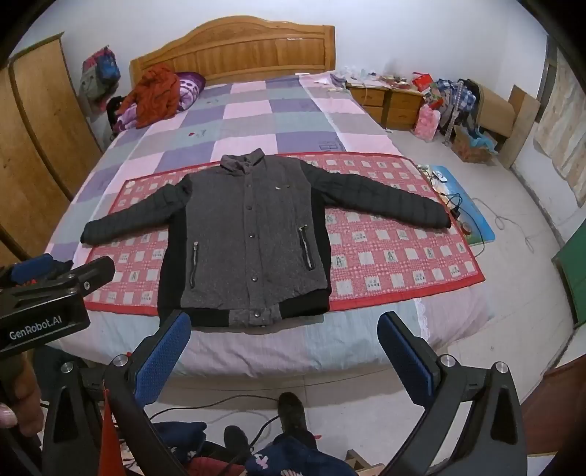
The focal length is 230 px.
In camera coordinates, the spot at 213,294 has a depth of 51.3cm.
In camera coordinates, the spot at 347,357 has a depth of 46.3cm.
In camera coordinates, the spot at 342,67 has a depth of 158.1cm.
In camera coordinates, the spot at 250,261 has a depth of 56.3cm.
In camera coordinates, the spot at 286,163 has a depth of 78.6cm.
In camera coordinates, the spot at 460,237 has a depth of 63.2cm.
